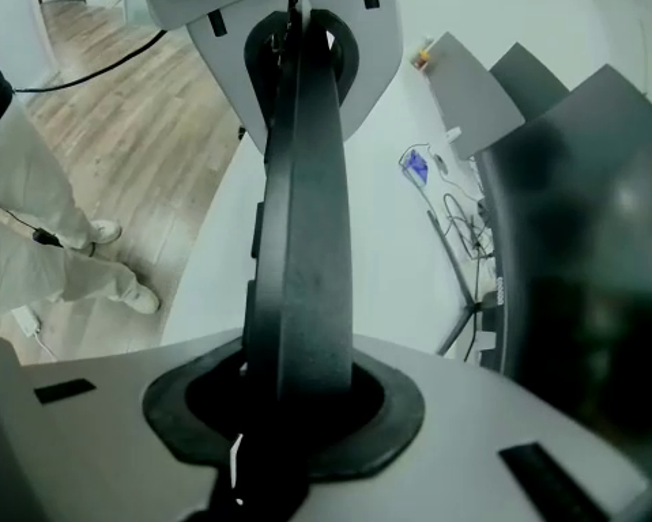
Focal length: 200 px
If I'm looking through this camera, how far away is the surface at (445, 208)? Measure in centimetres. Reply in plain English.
The z-distance from the camera to the surface at (445, 208) is 44.6 centimetres.

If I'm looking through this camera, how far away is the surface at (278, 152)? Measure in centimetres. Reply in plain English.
The z-distance from the camera to the surface at (278, 152) is 7.2 centimetres.

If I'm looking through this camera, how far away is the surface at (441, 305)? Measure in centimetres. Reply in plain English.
The z-distance from the camera to the surface at (441, 305) is 35.9 centimetres.

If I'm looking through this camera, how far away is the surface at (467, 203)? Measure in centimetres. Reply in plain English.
The z-distance from the camera to the surface at (467, 203) is 51.5 centimetres.

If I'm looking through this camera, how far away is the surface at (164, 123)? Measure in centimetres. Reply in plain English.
The z-distance from the camera to the surface at (164, 123) is 75.4 centimetres.

